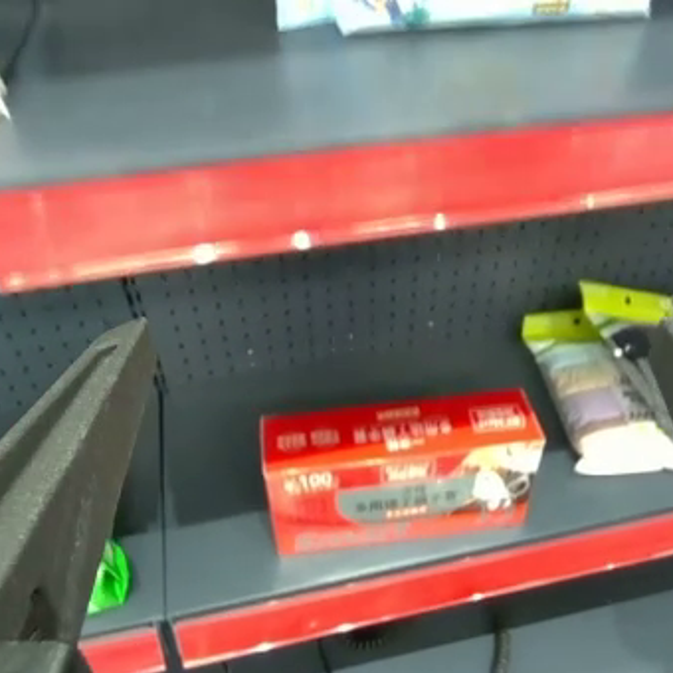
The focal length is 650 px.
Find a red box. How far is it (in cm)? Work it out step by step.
Position in the image: (404, 472)
Edge pixels: (266, 487), (541, 454)
Span in the image = √((541 − 266)² + (487 − 454)²) = 277 px
Physical span ≈ 23.5 cm
Depth = focal length × physical span / span in the image = 650 × 23.5 / 277 = 55.1 cm
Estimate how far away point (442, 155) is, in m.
0.305
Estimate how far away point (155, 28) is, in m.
0.449
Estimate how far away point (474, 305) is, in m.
0.798
